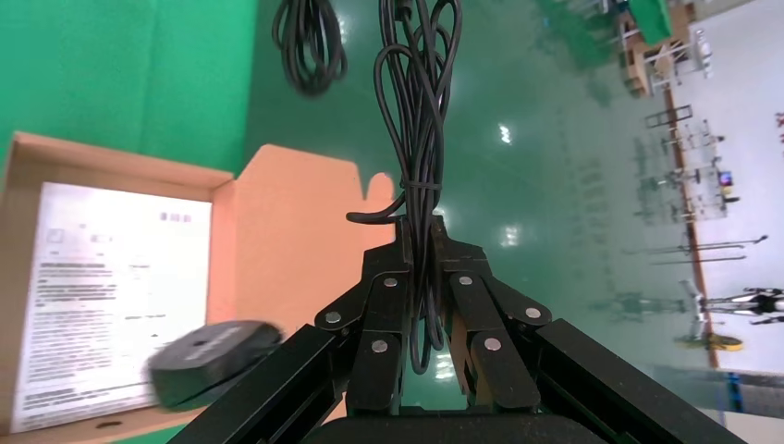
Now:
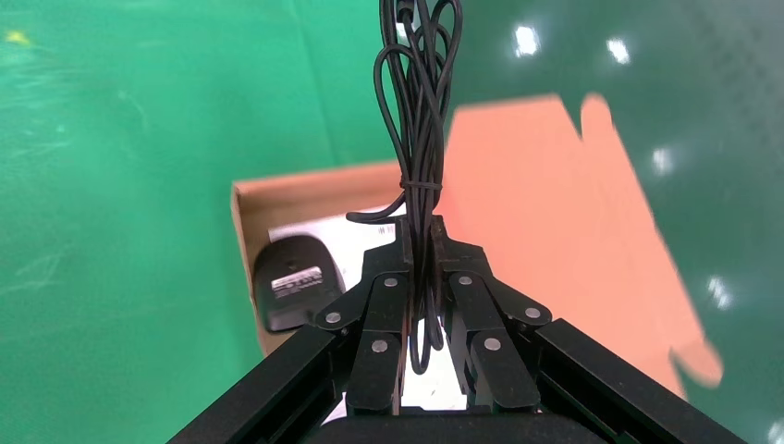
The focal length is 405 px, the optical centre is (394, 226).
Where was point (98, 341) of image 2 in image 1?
out of view
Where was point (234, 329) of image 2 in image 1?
out of view
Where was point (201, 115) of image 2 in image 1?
out of view
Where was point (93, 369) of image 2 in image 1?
out of view
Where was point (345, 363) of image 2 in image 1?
on the gripper
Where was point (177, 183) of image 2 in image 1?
out of view
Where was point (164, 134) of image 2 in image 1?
out of view
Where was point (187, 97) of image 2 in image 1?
out of view
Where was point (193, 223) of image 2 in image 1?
out of view
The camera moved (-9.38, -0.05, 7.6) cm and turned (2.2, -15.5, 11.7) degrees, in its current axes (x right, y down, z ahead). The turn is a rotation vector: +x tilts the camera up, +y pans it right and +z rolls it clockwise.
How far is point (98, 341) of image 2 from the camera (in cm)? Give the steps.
Same point in image 1: out of view, so can't triangulate
Depth ≈ 27.4 cm
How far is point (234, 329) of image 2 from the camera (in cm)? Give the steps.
Same point in image 1: out of view, so can't triangulate
Depth ≈ 31.7 cm
